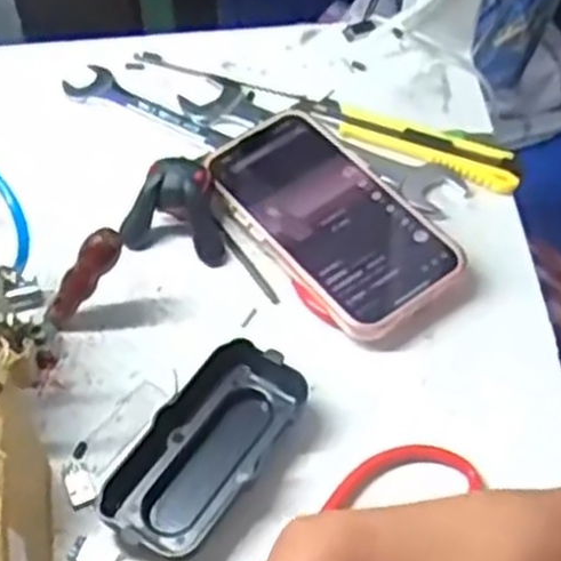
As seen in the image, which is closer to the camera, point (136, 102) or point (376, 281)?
point (376, 281)

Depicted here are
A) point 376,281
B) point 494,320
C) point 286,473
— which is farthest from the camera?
point 494,320

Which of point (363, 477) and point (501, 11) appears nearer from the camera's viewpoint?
point (363, 477)

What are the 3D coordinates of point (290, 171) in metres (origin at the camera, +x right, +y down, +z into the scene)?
(0.006, -0.060, 0.518)

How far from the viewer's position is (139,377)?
0.463 metres

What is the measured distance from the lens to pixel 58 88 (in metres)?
0.581

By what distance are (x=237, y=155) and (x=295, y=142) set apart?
0.114 feet

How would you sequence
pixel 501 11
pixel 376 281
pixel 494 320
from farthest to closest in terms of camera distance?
1. pixel 501 11
2. pixel 494 320
3. pixel 376 281

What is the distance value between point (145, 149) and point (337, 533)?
37.1 centimetres

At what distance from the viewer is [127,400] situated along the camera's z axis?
0.454 metres

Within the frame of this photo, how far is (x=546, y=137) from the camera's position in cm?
103.7

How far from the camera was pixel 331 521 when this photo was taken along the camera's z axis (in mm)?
239

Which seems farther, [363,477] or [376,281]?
[376,281]

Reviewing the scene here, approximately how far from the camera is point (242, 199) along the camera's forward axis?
0.506m

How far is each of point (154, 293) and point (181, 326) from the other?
2.6cm

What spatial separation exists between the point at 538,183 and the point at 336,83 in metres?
0.503

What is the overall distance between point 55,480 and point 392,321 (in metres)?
0.183

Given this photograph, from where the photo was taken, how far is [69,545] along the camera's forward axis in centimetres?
40.8

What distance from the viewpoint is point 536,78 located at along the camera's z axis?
3.245 feet

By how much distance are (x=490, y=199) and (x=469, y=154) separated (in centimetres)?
3.1

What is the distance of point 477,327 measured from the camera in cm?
55.4

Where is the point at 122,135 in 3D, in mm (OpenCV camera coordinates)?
(-98, -90, 568)

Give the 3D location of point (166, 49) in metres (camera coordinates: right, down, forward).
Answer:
(-0.075, -0.150, 0.604)
